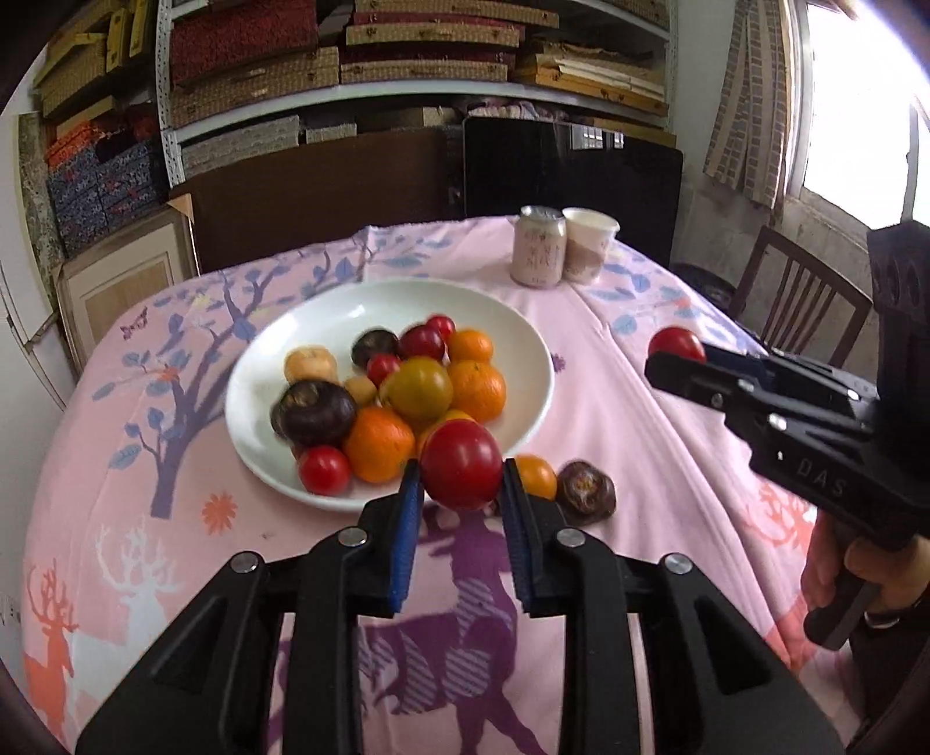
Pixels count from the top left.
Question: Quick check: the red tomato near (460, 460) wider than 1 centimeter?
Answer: yes

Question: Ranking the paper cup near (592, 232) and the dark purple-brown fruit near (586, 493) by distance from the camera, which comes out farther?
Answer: the paper cup

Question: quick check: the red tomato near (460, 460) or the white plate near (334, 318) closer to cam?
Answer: the red tomato

